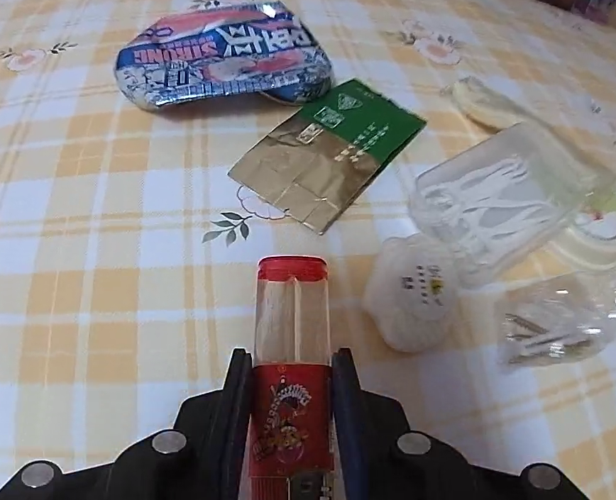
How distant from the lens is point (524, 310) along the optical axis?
17.8 centimetres

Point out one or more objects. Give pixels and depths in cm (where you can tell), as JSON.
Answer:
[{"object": "green-gold sachet", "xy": [328, 155], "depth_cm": 20.8}, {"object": "blue snack bag", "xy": [224, 59], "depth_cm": 22.1}, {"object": "clear plastic box", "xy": [504, 196]}, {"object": "red-capped clear toothpick tube", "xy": [292, 301]}, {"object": "white round pack", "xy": [409, 298], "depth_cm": 16.1}]

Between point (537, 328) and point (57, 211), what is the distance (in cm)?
22.1

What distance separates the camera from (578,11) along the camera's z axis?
592 mm

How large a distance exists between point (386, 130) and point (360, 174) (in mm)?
38

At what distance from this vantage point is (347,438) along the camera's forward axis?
0.289 feet

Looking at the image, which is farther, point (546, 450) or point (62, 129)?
point (62, 129)

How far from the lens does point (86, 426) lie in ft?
0.424

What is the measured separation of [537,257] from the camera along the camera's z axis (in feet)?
0.669

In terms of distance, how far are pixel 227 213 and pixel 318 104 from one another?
0.281 feet

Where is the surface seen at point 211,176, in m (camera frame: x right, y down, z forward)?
(-0.045, -0.034, 0.200)

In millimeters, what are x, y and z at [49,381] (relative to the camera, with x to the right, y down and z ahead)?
(-94, 49, 135)

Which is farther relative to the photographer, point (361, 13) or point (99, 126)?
point (361, 13)

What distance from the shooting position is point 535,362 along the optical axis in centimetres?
16.9

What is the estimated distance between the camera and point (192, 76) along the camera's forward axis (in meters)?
0.207

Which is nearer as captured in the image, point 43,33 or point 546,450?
point 546,450

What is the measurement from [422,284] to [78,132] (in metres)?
0.188

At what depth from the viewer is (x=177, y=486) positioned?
71 millimetres
